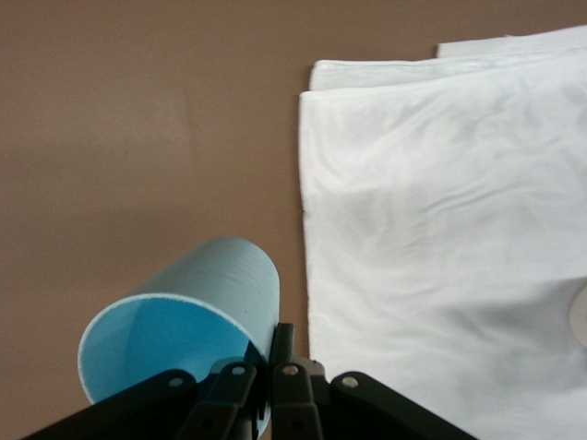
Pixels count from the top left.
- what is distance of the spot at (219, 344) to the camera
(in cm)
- 19.8 centimeters
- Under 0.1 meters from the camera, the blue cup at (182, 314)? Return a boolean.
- False
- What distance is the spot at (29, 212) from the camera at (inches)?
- 15.1 inches
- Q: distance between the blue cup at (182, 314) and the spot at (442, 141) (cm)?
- 28.2 centimeters
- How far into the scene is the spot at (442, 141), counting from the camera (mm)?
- 344 millimeters
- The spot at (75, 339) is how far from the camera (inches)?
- 16.6 inches
